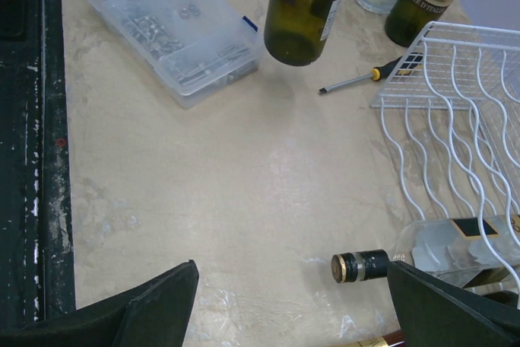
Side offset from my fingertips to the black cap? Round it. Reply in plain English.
It's 7 centimeters to the right.
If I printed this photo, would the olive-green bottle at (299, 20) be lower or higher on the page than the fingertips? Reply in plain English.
The olive-green bottle at (299, 20) is higher in the photo.
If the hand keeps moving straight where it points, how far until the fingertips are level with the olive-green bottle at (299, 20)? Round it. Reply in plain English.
I'd say 28 centimeters.
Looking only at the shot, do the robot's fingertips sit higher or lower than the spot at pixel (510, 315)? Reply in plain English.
In the shot, the robot's fingertips appear higher than the spot at pixel (510, 315).
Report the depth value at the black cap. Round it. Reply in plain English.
I'd estimate 32 centimeters.
